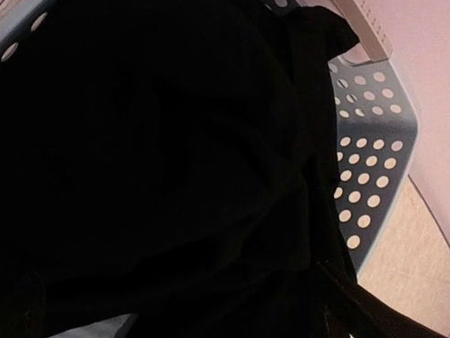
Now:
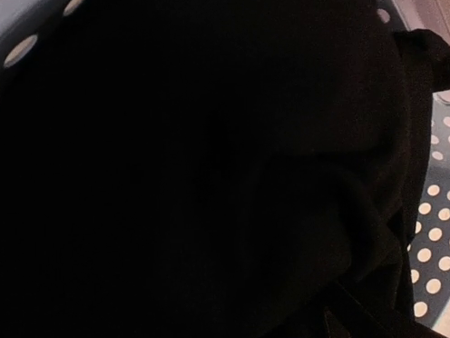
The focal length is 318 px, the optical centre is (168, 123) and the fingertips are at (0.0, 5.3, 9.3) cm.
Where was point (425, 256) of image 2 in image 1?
[356, 197]
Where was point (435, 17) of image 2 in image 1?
out of view
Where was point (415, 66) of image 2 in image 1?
[305, 35]
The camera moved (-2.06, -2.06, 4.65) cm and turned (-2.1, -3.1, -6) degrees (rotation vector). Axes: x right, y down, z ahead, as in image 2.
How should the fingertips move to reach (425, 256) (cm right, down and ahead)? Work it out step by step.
In image 1: (356, 197)
Lens distortion: too large to triangulate
Depth by eye: about 12.9 cm
Right of the camera: about 14.8 cm
Down from the camera: about 7.7 cm
From the fingertips = (right, down, depth) - fingertips = (14.8, 7.7, 12.9) - (0.0, 5.3, 9.3) = (14.8, 2.4, 3.6) cm
Would closing now pinch that exact spot? no
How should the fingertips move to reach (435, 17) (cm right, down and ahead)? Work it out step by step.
In image 1: out of view, so can't triangulate
Depth by eye: about 11.5 cm
Right of the camera: about 13.6 cm
Down from the camera: about -5.4 cm
From the fingertips = (right, down, depth) - fingertips = (13.6, -5.4, 11.5) - (0.0, 5.3, 9.3) = (13.6, -10.7, 2.2) cm
Would closing now pinch that exact spot? no
